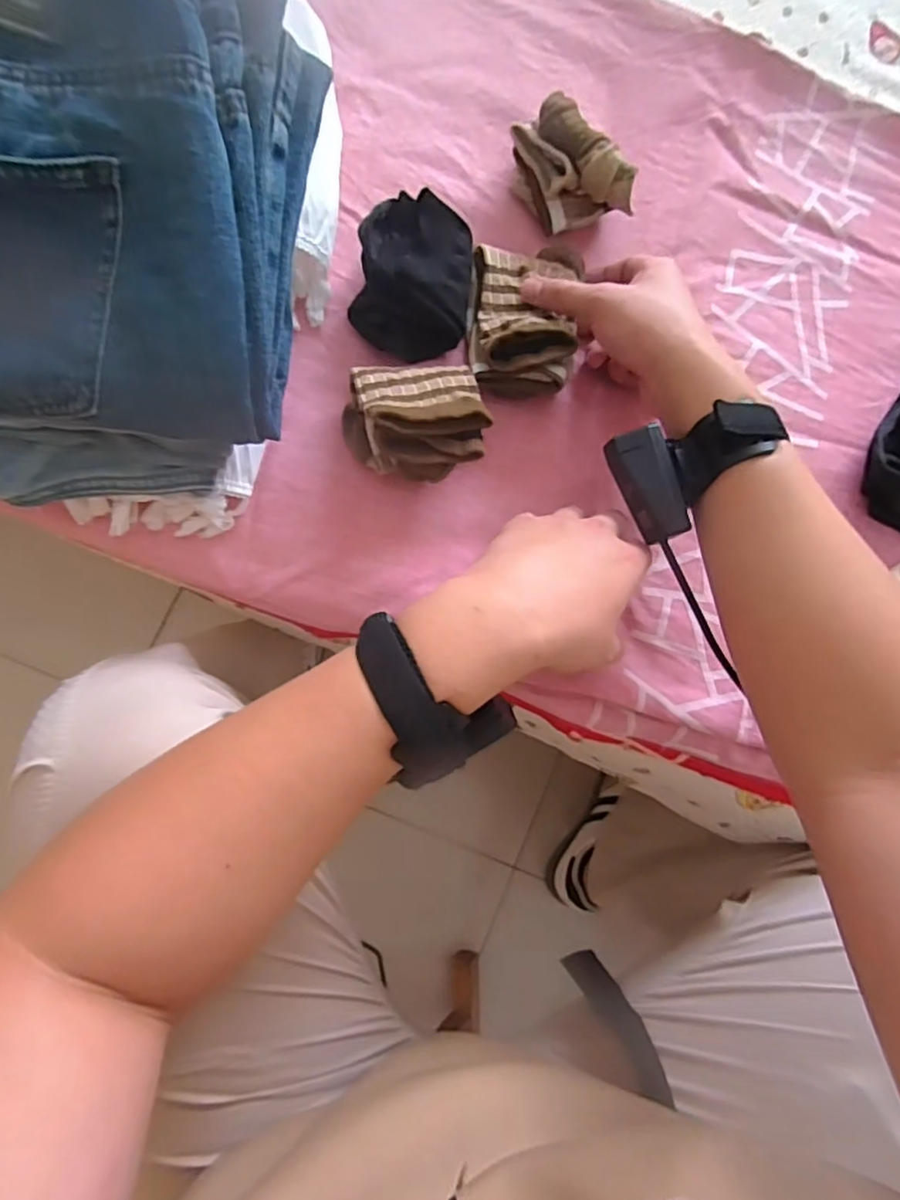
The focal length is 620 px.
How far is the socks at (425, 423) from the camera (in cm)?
40.9
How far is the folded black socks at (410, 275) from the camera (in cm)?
43.0
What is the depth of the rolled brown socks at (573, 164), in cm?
44.8
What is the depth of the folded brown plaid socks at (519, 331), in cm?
43.6
